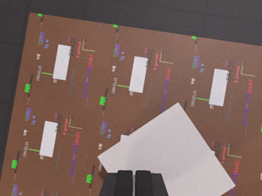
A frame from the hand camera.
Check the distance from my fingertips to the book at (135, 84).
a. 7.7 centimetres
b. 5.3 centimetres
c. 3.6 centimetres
a
